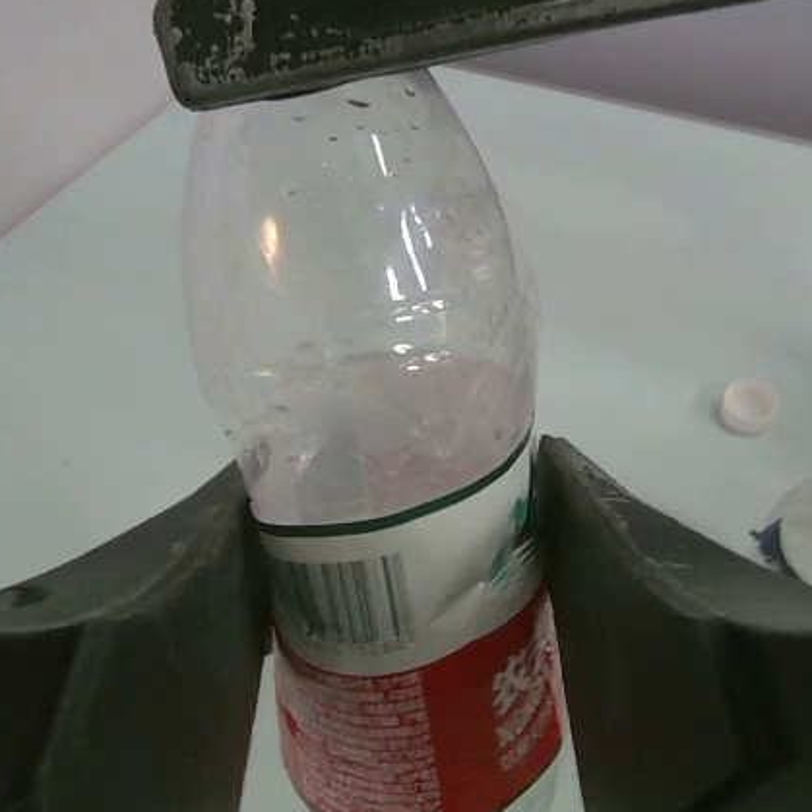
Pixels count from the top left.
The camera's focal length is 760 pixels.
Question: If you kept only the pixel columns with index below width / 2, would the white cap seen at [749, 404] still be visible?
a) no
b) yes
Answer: a

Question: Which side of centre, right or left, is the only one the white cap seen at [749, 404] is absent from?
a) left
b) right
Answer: a

